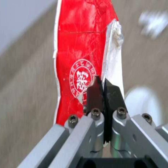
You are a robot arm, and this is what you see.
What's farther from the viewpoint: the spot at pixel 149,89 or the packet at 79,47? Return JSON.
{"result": "spot at pixel 149,89"}
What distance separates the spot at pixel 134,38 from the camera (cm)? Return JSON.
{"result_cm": 41.5}
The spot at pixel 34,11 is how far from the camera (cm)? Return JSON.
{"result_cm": 59.9}
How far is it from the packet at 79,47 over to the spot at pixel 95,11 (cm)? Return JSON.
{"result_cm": 4.2}
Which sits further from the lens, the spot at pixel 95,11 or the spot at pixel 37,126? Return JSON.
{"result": "spot at pixel 37,126"}
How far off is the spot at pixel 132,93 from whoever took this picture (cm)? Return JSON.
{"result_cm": 30.2}
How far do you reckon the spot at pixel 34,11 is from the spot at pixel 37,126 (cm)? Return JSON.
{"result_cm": 46.7}
